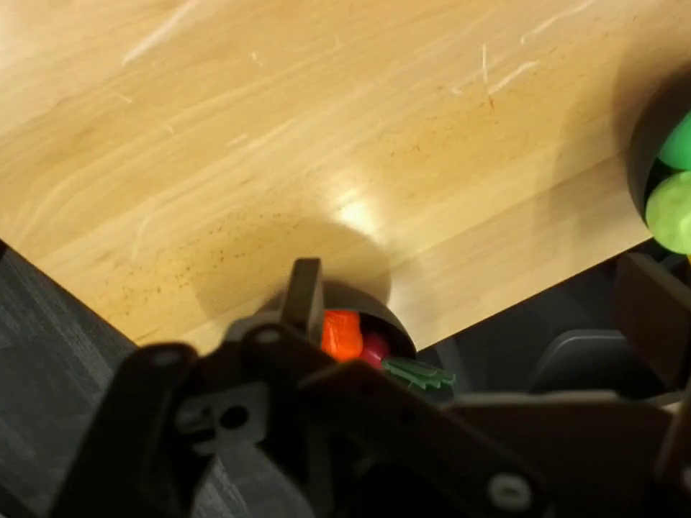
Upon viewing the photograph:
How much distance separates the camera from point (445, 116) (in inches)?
15.97

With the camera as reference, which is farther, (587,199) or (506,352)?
(506,352)

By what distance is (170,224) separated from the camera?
0.432 metres

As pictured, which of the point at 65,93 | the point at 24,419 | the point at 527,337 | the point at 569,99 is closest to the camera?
the point at 65,93

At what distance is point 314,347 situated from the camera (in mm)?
107

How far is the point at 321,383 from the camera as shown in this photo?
0.298ft

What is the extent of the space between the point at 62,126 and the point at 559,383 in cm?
133.0

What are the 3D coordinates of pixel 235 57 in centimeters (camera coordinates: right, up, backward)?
(-7.3, 13.5, -36.2)

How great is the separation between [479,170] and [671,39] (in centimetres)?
17.6

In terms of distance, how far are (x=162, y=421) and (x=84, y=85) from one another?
33.7cm

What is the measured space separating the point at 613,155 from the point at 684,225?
0.093 metres

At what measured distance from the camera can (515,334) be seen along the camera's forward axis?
4.943 feet

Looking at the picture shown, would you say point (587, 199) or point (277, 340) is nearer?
point (277, 340)

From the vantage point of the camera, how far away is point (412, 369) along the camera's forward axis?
0.474 metres

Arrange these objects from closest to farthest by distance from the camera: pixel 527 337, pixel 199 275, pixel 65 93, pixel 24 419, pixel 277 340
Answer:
pixel 277 340, pixel 65 93, pixel 199 275, pixel 527 337, pixel 24 419

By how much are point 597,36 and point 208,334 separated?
41.5 cm

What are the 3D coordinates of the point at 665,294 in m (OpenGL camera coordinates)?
(0.080, -0.009, -0.125)

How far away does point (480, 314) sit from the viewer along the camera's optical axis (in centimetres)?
54.4

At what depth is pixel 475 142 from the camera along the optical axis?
422mm

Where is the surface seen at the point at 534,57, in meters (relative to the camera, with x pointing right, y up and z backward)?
(0.142, 0.151, -0.386)

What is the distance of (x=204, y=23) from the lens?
13.68 inches

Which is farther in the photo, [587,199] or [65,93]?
[587,199]

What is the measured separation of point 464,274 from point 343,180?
0.162 metres
